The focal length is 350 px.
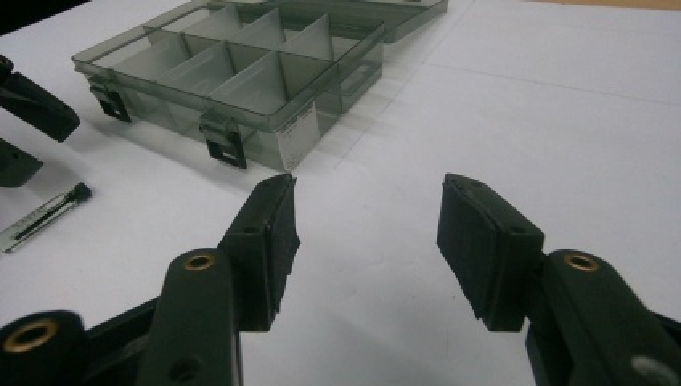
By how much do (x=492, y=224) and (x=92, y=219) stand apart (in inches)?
8.30

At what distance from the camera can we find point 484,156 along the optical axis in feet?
0.660

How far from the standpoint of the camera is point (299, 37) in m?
0.245

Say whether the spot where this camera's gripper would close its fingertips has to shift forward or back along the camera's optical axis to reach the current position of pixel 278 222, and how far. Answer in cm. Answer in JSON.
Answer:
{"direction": "back", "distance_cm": 3.0}

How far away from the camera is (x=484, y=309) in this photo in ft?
0.260

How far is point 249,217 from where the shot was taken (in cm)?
7.8

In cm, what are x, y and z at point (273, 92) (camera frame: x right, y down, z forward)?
(-4.5, -6.9, 23.9)

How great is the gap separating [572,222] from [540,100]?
0.104 metres

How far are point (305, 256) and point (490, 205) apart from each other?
0.336ft

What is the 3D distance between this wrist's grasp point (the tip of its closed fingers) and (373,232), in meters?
0.061

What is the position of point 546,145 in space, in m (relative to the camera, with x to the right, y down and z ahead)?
(0.121, -0.028, 0.203)

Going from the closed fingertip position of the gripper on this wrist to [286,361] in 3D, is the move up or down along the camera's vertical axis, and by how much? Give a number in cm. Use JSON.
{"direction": "down", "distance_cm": 5.8}

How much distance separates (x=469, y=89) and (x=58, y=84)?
1.183 feet

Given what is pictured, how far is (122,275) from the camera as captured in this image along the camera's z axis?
0.552ft

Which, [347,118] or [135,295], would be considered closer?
[135,295]

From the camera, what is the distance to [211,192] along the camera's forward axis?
0.664 feet

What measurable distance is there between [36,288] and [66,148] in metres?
0.120

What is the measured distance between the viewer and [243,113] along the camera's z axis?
0.593ft

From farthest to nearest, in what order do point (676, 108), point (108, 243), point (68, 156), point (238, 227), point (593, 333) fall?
point (68, 156), point (676, 108), point (108, 243), point (238, 227), point (593, 333)

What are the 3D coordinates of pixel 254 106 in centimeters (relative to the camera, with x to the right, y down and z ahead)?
(-5.6, -5.6, 22.8)

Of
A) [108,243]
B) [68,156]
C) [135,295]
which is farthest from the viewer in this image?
[68,156]

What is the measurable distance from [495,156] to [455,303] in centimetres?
9.7

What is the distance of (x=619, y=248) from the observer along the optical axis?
0.506 feet

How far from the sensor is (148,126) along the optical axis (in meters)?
0.256

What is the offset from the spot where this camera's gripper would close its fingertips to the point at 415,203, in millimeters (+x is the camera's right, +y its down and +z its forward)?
(30, -1, 70)

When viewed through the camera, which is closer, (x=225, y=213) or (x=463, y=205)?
(x=463, y=205)

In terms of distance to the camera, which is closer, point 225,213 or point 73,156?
point 225,213
